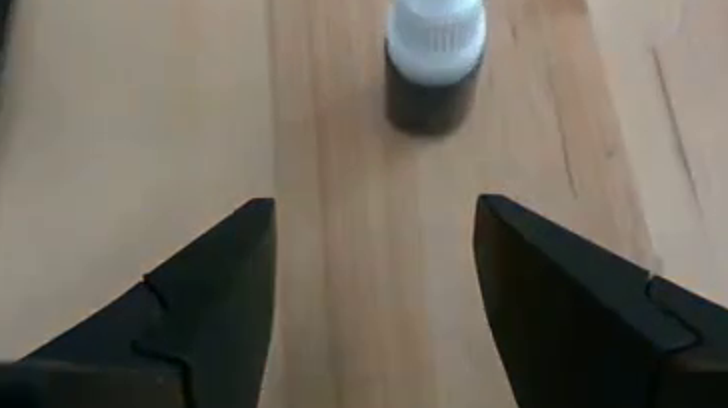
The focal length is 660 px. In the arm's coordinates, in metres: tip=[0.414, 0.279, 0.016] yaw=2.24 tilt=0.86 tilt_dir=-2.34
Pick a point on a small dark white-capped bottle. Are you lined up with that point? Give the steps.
Small dark white-capped bottle: at (437, 61)
Going straight down, the gripper lands at: (398, 266)
Error right in the image: about 0.010 m
Error up in the image: about 0.027 m
Image right, in the arm's axes = (cos(yaw), sin(yaw)) = (cos(2.24), sin(2.24)) = (-0.620, 0.784)
Image up, in the arm's axes = (-sin(yaw), cos(yaw)) = (-0.784, -0.620)
Move = error right * image right + error up * image up = 0.010 * (-0.620, 0.784) + 0.027 * (-0.784, -0.620) = (-0.027, -0.009) m
Target = tip + move = (0.414, 0.279) + (-0.027, -0.009) = (0.387, 0.270) m
Length of the move = sqrt((-0.027)^2 + (-0.009)^2) = 0.028 m
Lined up (within 0.02 m)? 0.028 >= 0.02, so no
